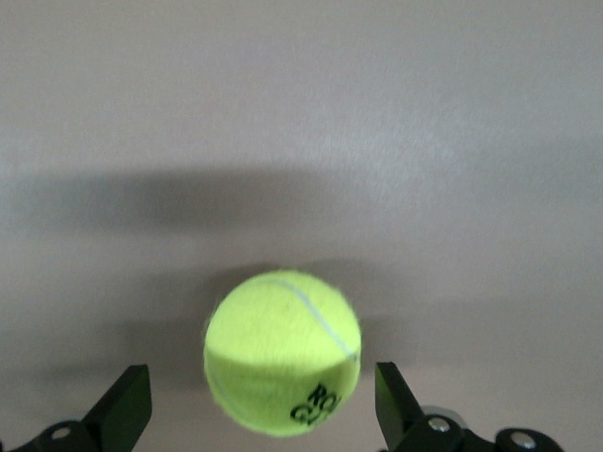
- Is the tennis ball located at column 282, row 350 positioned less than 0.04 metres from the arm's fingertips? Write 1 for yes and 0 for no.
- 1
